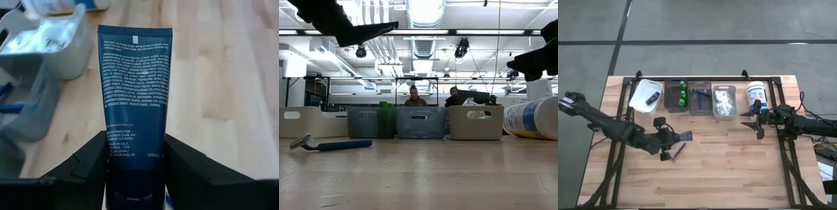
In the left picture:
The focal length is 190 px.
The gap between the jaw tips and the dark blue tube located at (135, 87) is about 3.4 cm.
